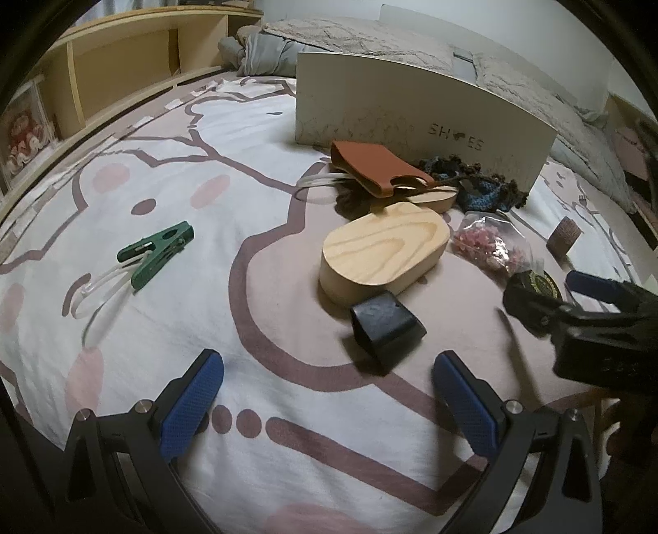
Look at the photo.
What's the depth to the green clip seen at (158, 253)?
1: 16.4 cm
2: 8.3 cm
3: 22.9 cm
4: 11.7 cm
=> 4
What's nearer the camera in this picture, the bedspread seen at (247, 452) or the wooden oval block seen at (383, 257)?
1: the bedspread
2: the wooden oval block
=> 1
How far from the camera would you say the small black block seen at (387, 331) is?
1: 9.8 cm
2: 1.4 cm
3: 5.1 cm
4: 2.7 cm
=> 1
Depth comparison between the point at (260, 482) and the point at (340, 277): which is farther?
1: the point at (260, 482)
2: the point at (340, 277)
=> 2
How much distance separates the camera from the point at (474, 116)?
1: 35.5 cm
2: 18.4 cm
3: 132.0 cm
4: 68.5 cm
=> 2
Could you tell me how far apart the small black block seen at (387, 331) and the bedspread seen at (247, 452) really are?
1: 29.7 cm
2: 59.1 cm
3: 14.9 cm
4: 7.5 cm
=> 4
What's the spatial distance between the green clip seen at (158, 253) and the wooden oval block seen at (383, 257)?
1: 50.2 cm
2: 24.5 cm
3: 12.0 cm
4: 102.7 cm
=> 3
